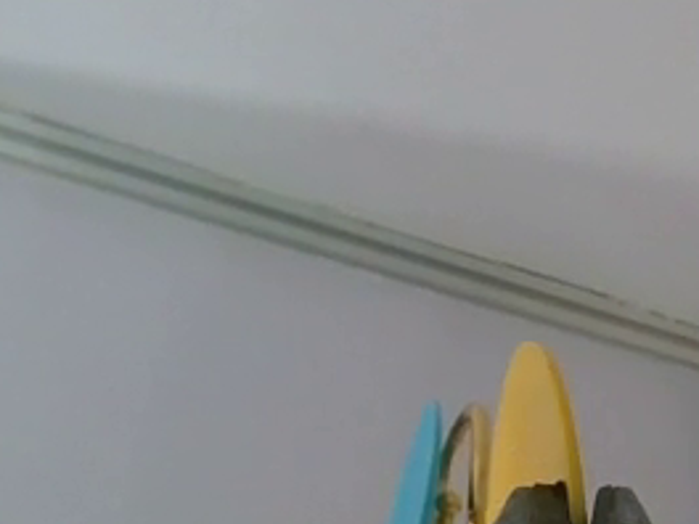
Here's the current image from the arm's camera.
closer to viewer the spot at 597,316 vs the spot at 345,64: The spot at 345,64
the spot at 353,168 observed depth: 82.6 cm
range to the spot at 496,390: 92.8 cm
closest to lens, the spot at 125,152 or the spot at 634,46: The spot at 634,46
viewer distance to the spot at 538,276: 92.4 cm
